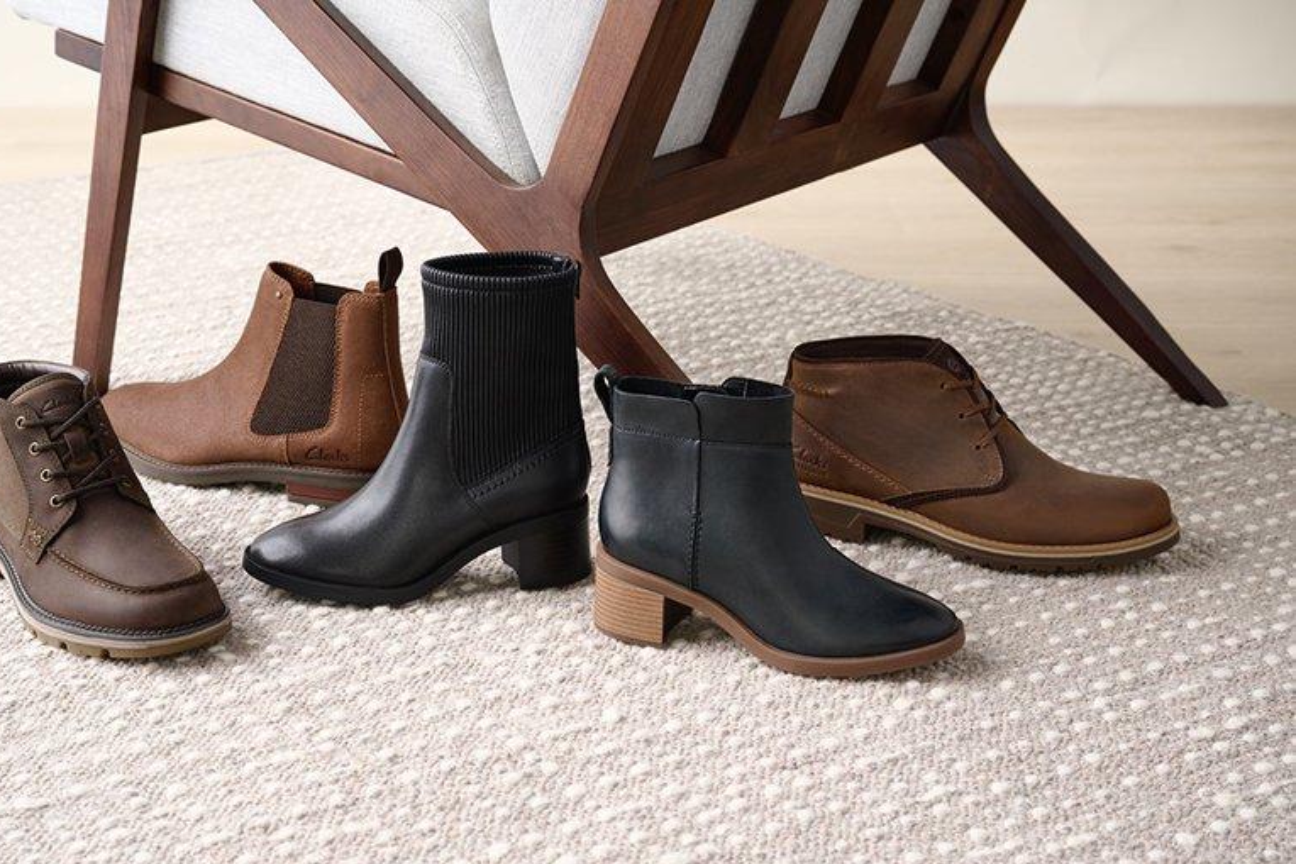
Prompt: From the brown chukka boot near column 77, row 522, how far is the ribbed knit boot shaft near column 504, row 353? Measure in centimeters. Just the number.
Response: 31

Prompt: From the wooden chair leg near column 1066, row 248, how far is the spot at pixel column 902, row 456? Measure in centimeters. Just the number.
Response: 44

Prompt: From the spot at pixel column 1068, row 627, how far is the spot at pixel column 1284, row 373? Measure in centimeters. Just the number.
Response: 66

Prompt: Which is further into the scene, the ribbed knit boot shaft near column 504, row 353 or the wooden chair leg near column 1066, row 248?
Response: wooden chair leg

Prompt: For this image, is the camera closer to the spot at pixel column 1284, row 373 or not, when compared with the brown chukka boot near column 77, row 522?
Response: no

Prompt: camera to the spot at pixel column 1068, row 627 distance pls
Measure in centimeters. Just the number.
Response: 163

